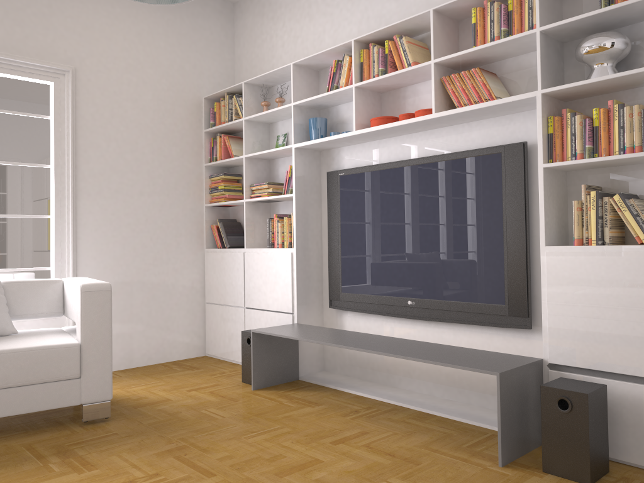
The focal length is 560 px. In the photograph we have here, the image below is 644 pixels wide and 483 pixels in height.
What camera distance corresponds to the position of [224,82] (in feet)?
18.2

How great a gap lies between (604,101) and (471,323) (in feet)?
4.80

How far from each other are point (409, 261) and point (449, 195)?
1.77 ft

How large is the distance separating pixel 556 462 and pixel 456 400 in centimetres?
114

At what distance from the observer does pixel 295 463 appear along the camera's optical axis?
2.67 m

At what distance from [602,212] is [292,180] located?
7.86 feet

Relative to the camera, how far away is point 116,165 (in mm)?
4779

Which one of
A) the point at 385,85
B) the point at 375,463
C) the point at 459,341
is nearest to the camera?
the point at 375,463

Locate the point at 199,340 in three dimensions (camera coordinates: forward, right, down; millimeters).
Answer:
(5273, -1163, 1047)

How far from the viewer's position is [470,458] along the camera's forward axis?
269 cm

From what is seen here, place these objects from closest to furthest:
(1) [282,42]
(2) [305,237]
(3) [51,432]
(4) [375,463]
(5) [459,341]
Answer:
(4) [375,463] < (3) [51,432] < (5) [459,341] < (2) [305,237] < (1) [282,42]

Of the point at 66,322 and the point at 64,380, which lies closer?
the point at 64,380

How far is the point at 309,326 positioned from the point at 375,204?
1029 mm

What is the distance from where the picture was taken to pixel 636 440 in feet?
8.35

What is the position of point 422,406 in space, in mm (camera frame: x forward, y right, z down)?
(3496, 629, 1108)

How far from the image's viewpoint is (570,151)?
2.84 meters

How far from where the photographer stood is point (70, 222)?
4.48m

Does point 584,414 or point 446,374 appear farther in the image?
point 446,374

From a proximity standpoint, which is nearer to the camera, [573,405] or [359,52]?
[573,405]

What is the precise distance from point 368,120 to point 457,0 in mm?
1010

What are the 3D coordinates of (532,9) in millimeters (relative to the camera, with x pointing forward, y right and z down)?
(2975, 1126, -1174)

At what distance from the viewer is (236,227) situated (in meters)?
5.29

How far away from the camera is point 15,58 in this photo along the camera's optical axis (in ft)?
13.9
